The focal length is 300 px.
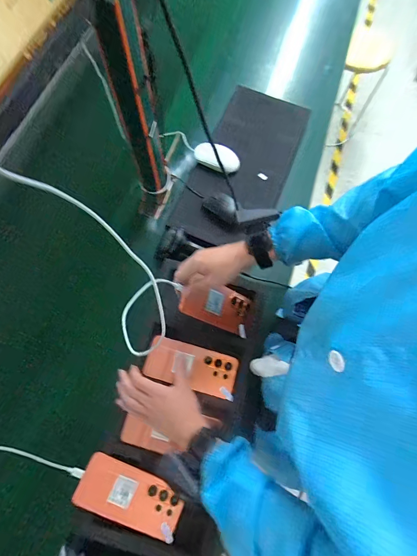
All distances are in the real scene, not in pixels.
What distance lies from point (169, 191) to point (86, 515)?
65.9 centimetres

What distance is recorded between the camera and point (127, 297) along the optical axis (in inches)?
22.29

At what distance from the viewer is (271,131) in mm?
904

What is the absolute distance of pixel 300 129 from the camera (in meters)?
0.893

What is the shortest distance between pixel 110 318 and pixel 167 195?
354 mm

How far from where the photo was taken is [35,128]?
0.509 meters

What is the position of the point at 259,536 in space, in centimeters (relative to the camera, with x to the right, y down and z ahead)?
(5.5, 27.8, 33.1)

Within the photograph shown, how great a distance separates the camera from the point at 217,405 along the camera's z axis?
0.556 m

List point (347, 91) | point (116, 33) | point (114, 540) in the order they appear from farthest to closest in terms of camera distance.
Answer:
point (347, 91), point (114, 540), point (116, 33)

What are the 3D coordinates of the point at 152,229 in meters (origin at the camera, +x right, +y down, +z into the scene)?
(-0.135, -0.119, 0.734)

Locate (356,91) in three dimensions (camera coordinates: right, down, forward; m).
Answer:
(0.876, -1.108, 1.780)

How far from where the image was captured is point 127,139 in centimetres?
55.7

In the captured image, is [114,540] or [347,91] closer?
[114,540]

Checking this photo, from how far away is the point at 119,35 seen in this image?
38.0 centimetres

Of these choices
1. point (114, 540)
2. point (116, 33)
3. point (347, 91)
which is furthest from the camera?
point (347, 91)

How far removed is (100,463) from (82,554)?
13.0 centimetres

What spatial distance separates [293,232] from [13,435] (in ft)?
1.700

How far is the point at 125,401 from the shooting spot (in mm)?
512

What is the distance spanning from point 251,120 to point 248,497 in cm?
88.8

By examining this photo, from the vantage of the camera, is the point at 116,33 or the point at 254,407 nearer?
the point at 116,33

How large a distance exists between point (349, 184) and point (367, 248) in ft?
5.665

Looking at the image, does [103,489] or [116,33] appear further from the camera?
[103,489]

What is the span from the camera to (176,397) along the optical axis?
0.503 meters
